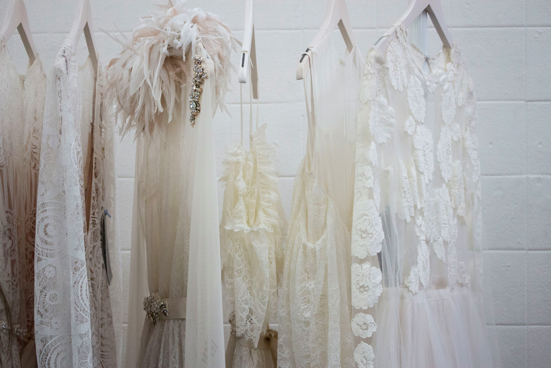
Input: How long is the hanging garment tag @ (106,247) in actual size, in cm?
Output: around 14.7 cm
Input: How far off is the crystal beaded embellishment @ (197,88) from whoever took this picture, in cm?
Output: around 102.4 cm
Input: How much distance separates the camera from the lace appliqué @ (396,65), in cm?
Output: around 110.0 cm
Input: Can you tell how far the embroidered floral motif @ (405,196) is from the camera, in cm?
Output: around 107.3 cm
